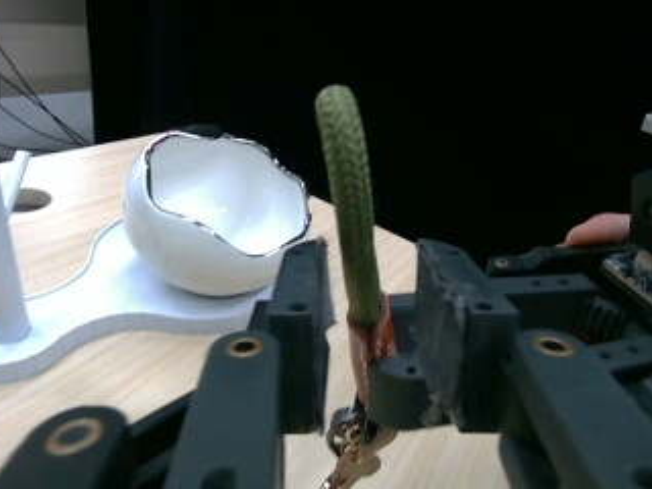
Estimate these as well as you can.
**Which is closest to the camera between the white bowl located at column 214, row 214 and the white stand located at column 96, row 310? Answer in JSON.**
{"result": "white stand"}

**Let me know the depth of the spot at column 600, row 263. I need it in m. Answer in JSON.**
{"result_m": 0.167}

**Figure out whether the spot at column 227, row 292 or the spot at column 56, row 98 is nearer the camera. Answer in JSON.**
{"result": "spot at column 227, row 292"}

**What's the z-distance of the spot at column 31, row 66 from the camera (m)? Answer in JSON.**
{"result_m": 1.493}

